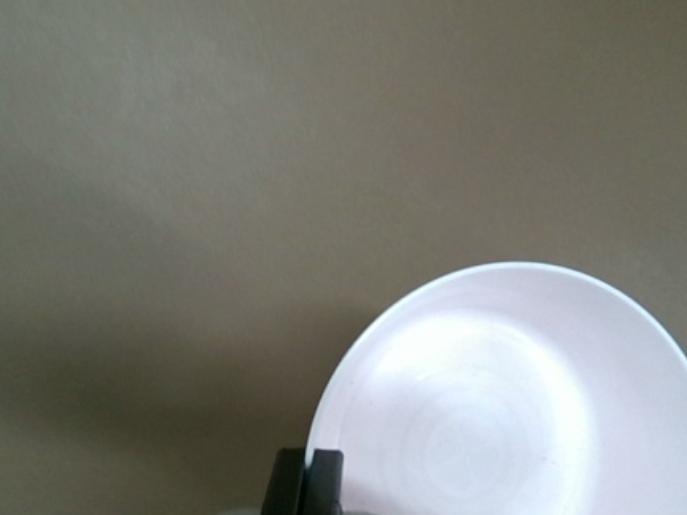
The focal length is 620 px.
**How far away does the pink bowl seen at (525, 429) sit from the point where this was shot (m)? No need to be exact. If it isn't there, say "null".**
0.20 metres

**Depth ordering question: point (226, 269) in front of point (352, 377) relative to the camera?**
no

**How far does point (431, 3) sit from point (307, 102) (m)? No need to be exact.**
0.08 metres

